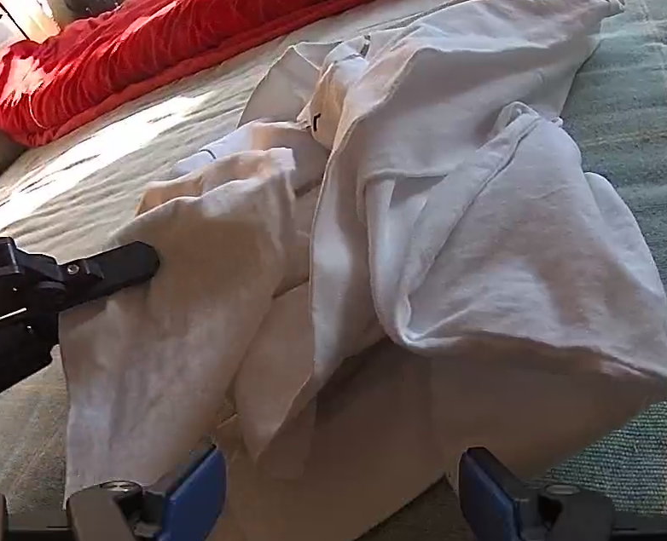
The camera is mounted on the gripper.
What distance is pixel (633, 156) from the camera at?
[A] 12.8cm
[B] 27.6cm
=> [B]
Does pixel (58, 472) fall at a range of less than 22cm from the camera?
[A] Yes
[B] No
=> [B]
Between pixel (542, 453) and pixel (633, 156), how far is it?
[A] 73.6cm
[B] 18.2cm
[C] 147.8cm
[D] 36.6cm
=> [B]
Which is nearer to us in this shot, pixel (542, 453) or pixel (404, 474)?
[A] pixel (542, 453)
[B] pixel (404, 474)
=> [A]
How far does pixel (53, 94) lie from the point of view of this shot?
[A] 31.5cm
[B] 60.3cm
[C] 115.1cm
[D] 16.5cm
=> [C]
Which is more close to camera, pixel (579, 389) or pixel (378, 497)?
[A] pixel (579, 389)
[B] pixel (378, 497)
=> [A]
